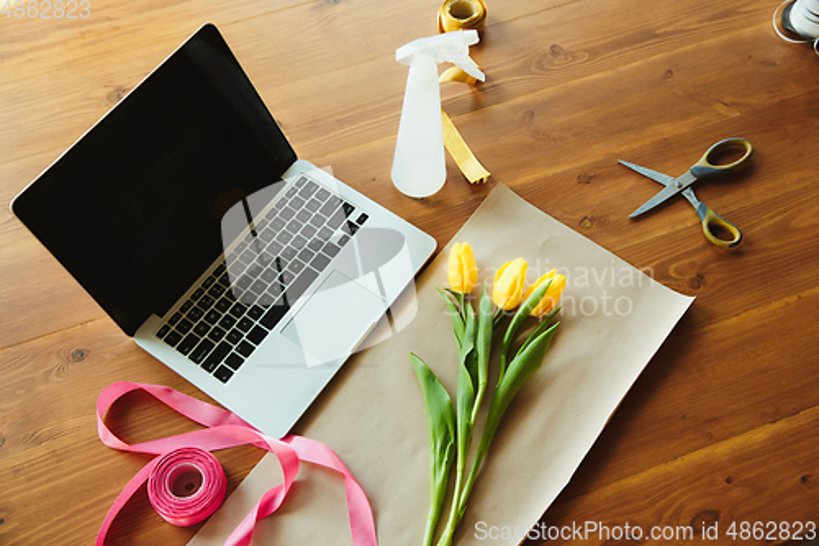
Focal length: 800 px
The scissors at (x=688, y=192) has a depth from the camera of 1.048 m.
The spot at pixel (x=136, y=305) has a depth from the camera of 0.929 m.
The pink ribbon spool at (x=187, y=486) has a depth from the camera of 0.878 m.
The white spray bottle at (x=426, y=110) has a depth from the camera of 0.974 m.
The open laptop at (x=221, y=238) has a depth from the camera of 0.987 m.
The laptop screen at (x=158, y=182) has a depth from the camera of 0.911 m.
